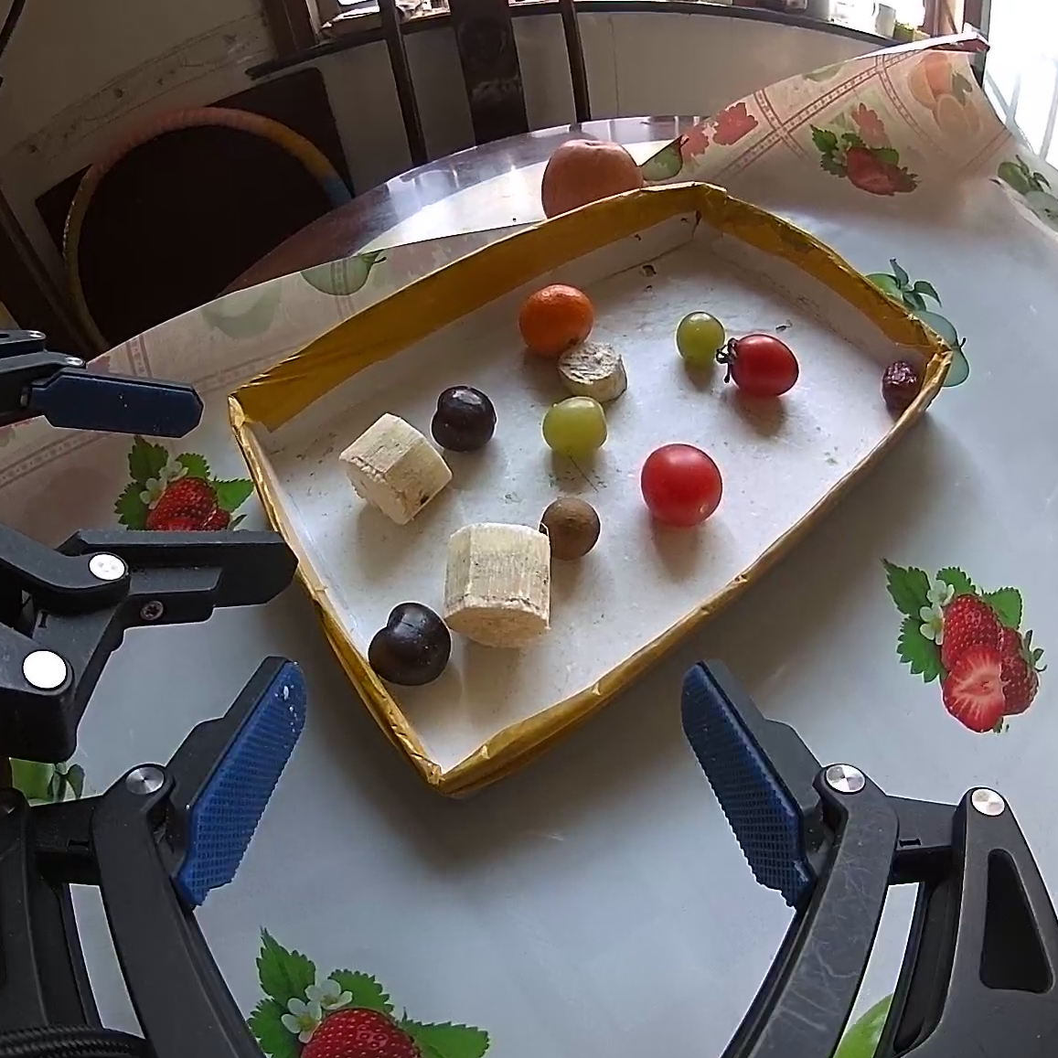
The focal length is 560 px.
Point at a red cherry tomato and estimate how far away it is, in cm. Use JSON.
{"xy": [681, 483], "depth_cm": 19.1}
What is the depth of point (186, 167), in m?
0.957
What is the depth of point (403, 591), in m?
0.207
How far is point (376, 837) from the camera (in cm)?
15.6
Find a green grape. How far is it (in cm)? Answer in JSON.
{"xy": [574, 425], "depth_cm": 22.0}
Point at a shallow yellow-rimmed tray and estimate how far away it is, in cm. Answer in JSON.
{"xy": [656, 256], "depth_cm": 30.7}
